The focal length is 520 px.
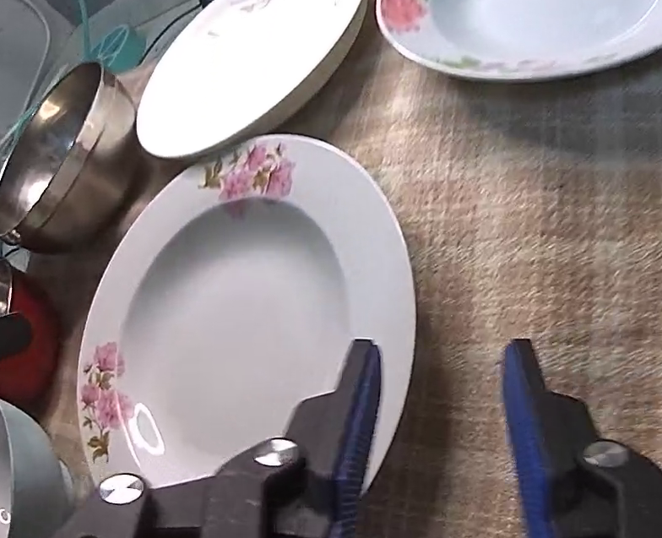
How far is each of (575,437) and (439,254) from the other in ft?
0.433

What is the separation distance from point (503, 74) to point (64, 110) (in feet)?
1.132

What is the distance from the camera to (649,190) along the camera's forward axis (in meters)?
0.167

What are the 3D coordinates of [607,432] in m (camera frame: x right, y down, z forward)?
(0.087, 0.056, 0.147)

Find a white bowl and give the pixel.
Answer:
[8,486]

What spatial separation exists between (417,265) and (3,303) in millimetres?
319

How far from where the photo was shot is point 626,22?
7.50 inches

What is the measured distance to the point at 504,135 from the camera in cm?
20.8

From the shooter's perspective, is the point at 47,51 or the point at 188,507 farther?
the point at 47,51

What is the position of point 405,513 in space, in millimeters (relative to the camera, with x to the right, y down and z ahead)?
(23, 89, 175)

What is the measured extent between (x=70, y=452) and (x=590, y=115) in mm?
354

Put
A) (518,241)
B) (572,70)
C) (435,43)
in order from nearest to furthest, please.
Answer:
(572,70), (518,241), (435,43)

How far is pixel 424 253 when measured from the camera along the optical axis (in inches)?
8.27

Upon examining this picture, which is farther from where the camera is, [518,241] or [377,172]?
[377,172]

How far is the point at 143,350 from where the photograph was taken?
0.889ft

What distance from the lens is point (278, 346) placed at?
228 millimetres

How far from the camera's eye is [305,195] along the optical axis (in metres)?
0.229

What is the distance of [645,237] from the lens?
0.163 meters
